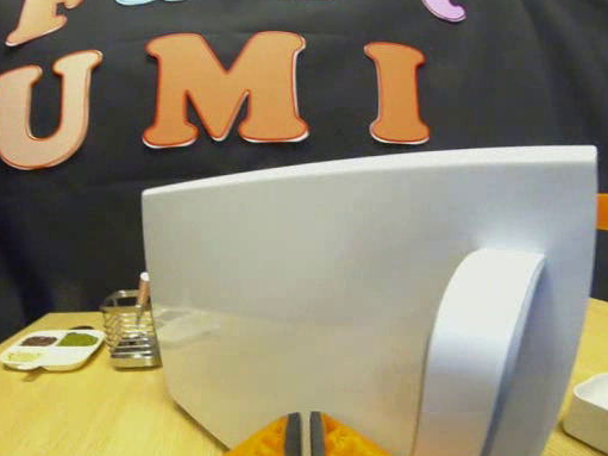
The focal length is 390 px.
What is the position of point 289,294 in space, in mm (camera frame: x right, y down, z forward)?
(-7, 35, 171)

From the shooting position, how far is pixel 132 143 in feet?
2.587

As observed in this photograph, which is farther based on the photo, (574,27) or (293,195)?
(574,27)

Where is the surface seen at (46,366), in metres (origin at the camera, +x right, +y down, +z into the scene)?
(-0.376, 0.221, 0.429)

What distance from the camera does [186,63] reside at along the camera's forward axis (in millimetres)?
789

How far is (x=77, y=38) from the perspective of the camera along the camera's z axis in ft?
2.359

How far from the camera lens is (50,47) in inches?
27.63

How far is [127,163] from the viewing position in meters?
0.794

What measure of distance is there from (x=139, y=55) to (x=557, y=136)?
1.104m

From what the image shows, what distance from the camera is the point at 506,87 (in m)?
0.891

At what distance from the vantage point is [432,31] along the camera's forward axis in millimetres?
914

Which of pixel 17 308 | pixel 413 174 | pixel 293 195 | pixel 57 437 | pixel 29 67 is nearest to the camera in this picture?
pixel 413 174

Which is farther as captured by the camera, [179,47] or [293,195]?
[179,47]

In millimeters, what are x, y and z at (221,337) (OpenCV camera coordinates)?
(-53, 79, 231)

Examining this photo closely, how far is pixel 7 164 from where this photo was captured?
2.388ft

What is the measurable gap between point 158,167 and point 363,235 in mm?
775

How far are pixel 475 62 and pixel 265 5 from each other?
1.941 feet

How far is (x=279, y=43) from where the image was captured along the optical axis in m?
0.833

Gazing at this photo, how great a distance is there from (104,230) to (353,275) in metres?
0.823

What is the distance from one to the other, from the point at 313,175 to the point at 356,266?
0.046 meters

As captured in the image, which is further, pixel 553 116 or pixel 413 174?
pixel 553 116

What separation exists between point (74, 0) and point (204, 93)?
20.90 inches

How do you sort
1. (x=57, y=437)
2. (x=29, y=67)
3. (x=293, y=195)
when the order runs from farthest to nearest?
(x=29, y=67) → (x=57, y=437) → (x=293, y=195)
